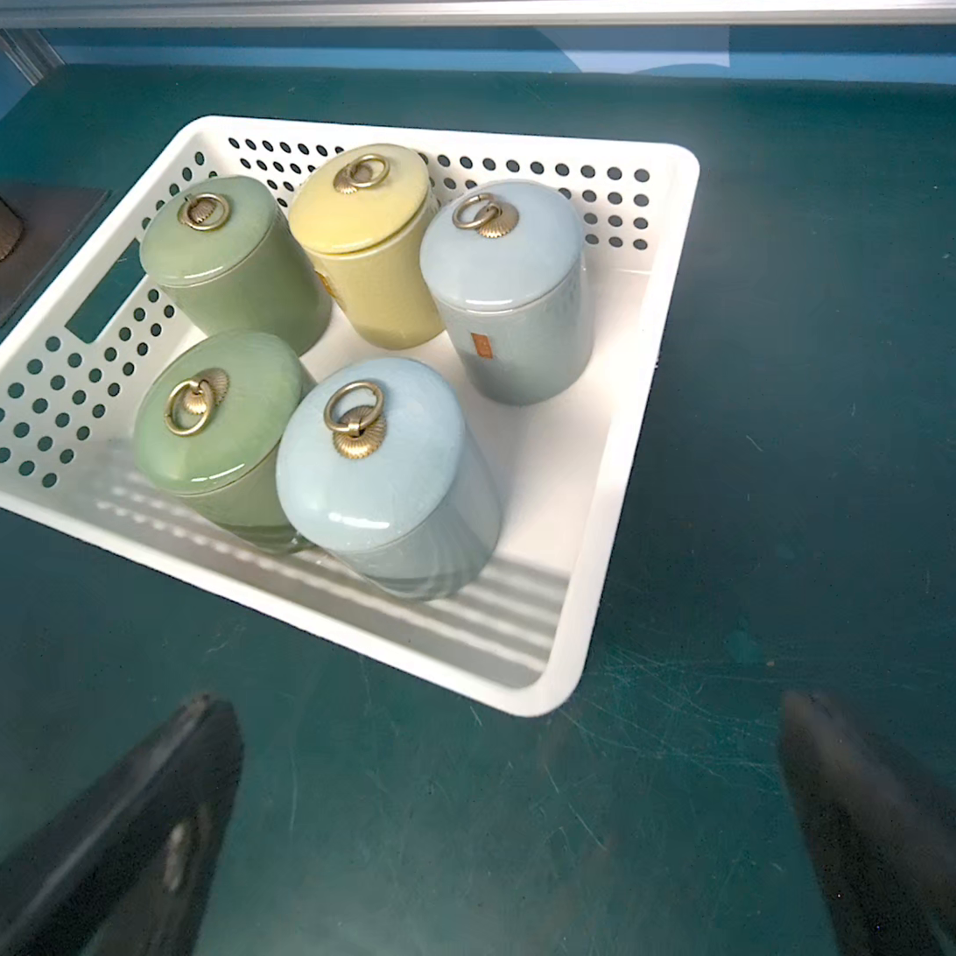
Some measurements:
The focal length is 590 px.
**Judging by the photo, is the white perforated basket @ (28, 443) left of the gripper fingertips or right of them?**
left

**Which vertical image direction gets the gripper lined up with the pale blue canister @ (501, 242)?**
up

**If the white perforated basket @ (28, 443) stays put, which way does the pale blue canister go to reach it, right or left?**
left

